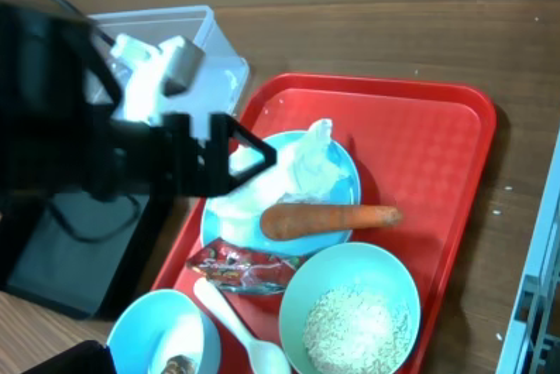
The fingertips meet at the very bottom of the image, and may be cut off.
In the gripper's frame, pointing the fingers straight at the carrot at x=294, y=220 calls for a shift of 3.1 cm left and 12.5 cm down.
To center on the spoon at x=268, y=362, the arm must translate left.
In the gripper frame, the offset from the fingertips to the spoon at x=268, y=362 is 5.2 cm left, 23.2 cm down and 24.0 cm forward.
